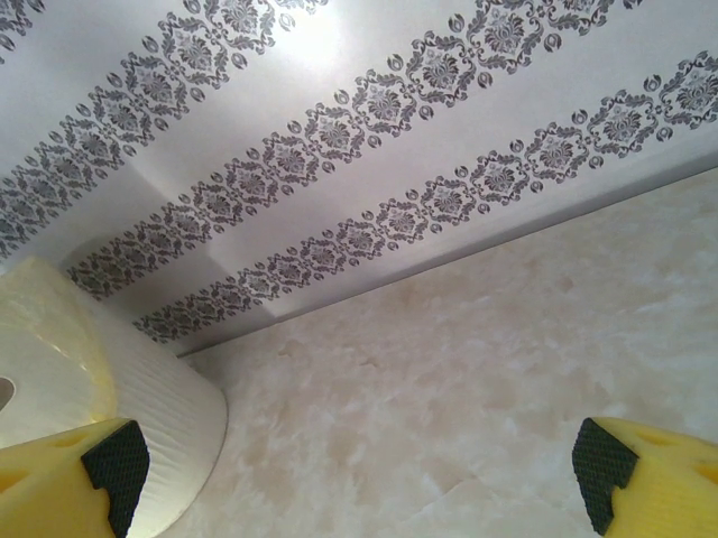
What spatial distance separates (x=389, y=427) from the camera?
1.438 feet

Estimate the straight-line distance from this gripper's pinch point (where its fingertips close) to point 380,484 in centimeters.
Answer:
35.2

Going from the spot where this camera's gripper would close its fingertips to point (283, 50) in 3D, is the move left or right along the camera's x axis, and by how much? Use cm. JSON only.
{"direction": "left", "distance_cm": 6.8}

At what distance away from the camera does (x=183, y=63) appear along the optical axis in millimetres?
409

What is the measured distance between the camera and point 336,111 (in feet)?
1.408

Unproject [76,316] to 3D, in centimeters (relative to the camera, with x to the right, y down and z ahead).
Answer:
(-29.9, 4.5, 46.3)

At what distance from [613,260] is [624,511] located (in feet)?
1.252

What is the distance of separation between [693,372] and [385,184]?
1.054ft

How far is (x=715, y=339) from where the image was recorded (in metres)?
0.318

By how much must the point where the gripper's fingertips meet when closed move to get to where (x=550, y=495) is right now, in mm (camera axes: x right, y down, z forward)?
(139, 127, 226)

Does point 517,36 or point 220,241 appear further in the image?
point 220,241

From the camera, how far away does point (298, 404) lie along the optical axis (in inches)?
21.18

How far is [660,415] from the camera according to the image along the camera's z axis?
1.016 ft

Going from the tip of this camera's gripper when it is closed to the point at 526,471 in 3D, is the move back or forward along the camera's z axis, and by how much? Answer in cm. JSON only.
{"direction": "forward", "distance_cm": 24.6}

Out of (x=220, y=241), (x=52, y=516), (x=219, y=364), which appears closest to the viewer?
(x=52, y=516)

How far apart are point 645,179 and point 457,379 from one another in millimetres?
276

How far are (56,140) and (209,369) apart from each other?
0.391m

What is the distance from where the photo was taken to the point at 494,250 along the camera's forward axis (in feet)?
1.647

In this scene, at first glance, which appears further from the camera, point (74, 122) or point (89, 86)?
point (74, 122)

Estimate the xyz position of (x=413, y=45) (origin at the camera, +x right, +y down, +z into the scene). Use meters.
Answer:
(0.046, -0.196, 0.376)

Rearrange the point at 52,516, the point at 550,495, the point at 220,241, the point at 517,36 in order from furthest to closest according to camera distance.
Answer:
the point at 220,241 → the point at 517,36 → the point at 550,495 → the point at 52,516

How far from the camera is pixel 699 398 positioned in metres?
0.302

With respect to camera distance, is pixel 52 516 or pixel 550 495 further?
pixel 550 495

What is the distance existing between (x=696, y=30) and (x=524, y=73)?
0.127 meters

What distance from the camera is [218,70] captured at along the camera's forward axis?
0.411 meters

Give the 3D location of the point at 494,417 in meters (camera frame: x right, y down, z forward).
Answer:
(0.117, 0.125, 0.381)

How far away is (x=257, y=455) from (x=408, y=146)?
1.293ft
